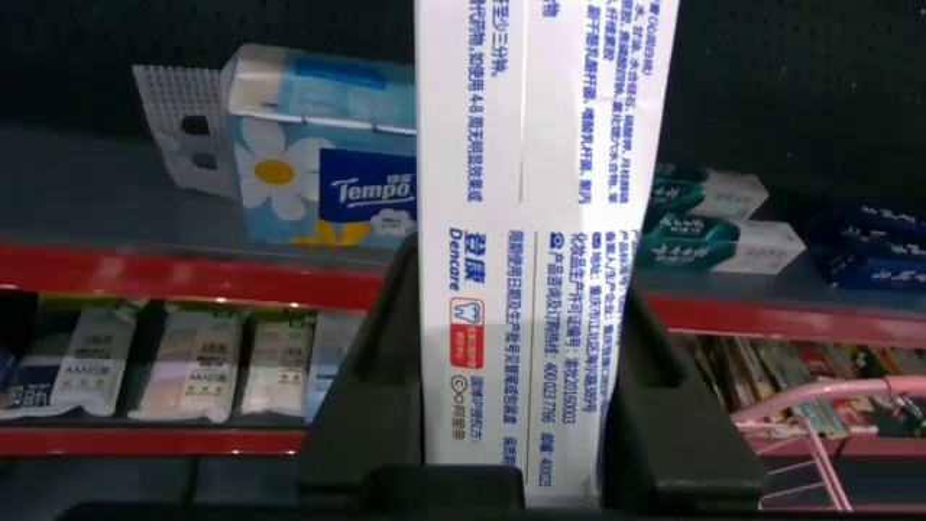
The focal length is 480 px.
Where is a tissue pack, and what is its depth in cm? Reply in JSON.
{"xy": [320, 107], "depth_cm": 35.2}
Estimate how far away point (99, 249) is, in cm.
39.6
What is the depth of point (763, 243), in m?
0.525
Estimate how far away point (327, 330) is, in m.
0.808
